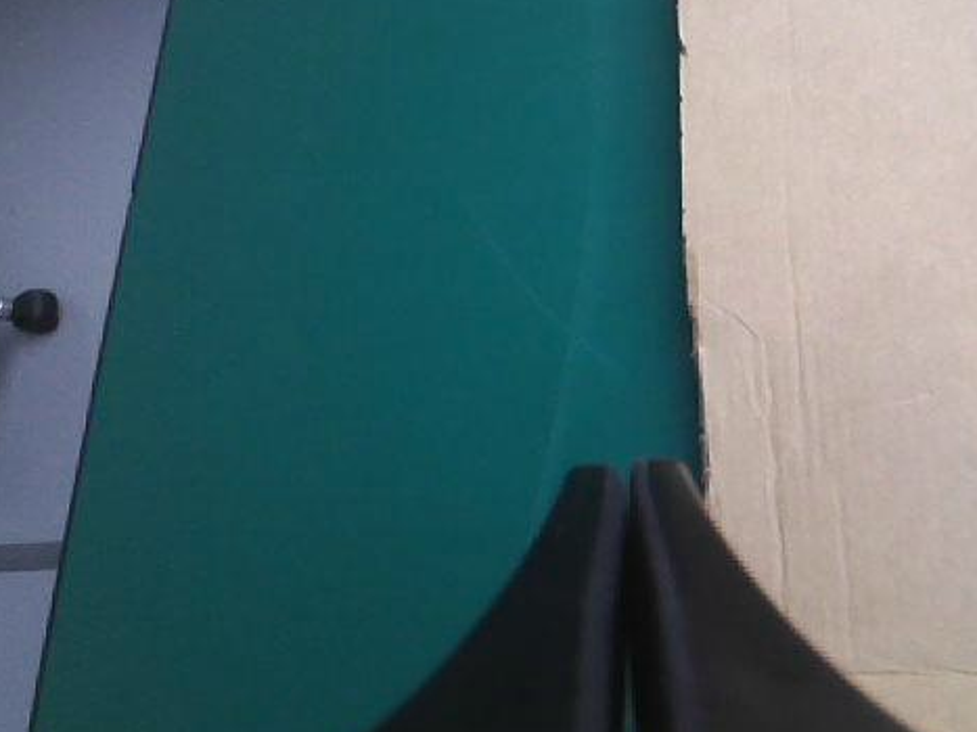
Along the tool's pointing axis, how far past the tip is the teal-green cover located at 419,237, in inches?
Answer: 9.2 in
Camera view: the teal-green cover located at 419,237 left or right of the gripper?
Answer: left
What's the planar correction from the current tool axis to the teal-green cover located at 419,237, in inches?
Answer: 2.6 in to the left, 1.7 in down
